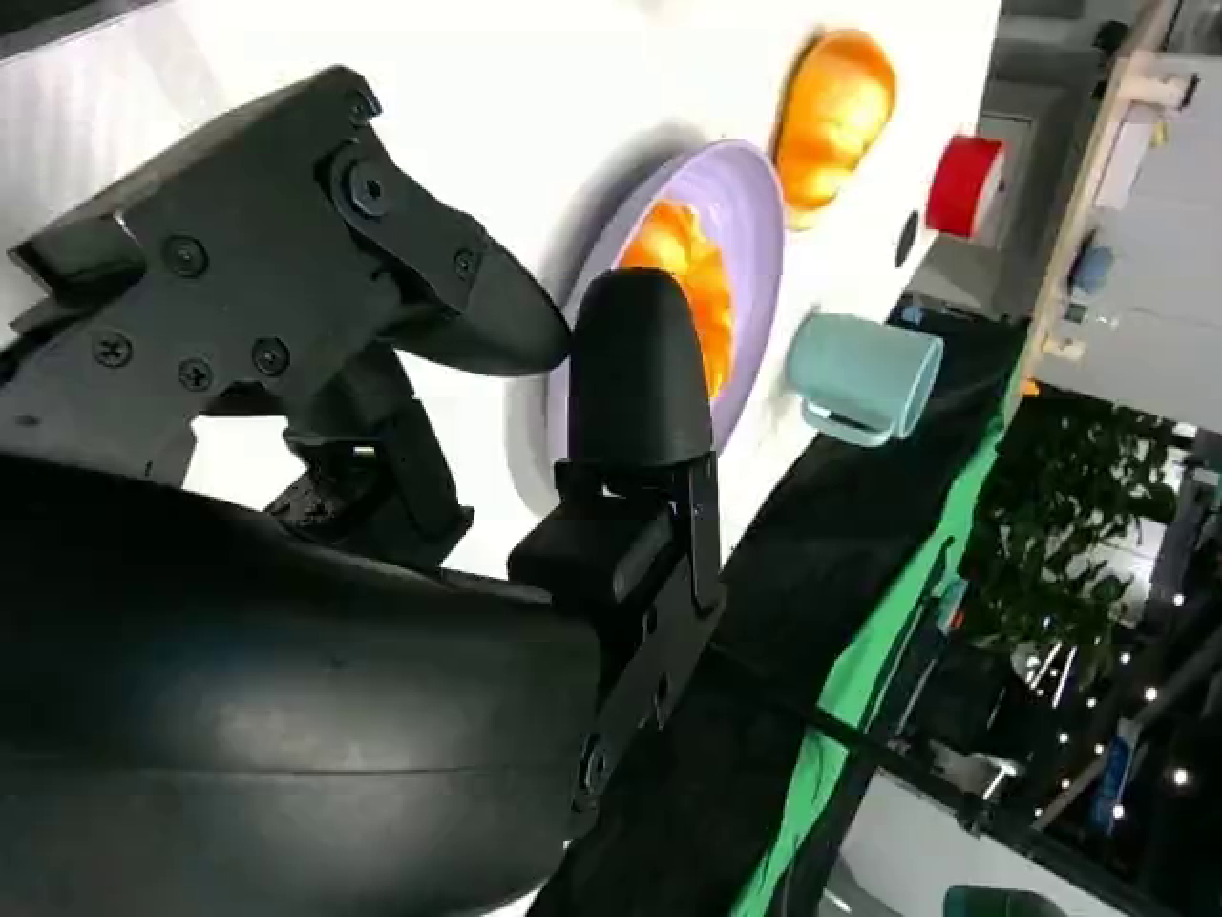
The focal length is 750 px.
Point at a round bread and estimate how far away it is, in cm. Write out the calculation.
Position in the image: (835, 109)
Edge pixels: (782, 96), (865, 156)
Apparent span = √((865 − 782)² + (156 − 96)²) = 102 px
Real span ≈ 5.7 cm
Distance from the camera = focal length × real span / apparent span = 750 × 5.7 / 102 = 41.9 cm
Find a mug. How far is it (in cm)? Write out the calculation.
Position in the image: (860, 377)
Edge pixels: (784, 363), (929, 398)
Apparent span = √((929 − 784)² + (398 − 363)²) = 149 px
Real span ≈ 11.2 cm
Distance from the camera = focal length × real span / apparent span = 750 × 11.2 / 149 = 56.4 cm
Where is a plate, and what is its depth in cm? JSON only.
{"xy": [755, 191], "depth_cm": 37.0}
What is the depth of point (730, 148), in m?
0.321
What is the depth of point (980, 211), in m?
0.747
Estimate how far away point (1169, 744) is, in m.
3.884
